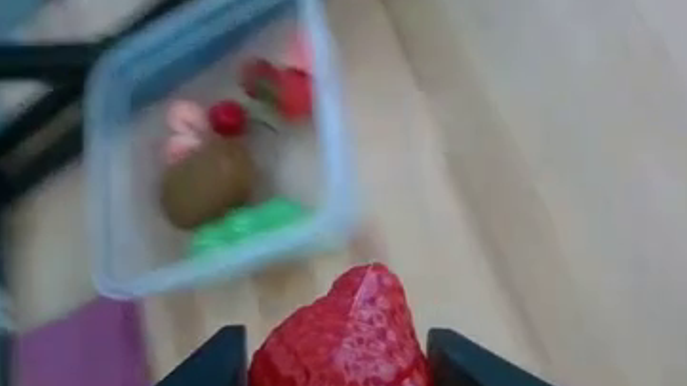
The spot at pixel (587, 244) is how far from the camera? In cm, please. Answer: 29.4 centimeters
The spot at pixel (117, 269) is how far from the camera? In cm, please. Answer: 34.7 centimeters
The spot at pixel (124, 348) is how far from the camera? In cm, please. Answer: 38.7 centimeters
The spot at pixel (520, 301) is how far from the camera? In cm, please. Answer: 29.9 centimeters
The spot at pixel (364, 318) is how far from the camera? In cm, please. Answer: 9.7 centimeters
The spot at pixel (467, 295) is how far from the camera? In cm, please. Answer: 31.2 centimeters
